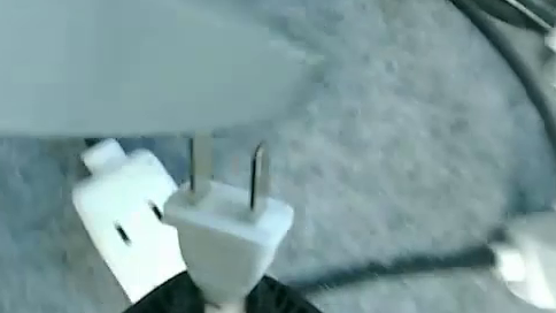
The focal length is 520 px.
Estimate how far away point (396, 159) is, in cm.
18.9
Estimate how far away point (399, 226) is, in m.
0.190
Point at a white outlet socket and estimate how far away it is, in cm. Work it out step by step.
Pixel: (125, 219)
Endpoints: (90, 238), (176, 184)
Span in pixels = sqrt((176 - 90)^2 + (238 - 184)^2) = 102 px
Physical span ≈ 3.0 cm
Depth = focal length * physical span / span in pixels = 520 * 3.0 / 102 = 15.3 cm
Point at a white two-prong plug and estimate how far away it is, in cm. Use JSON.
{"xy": [226, 228], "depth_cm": 10.1}
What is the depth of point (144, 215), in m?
0.158
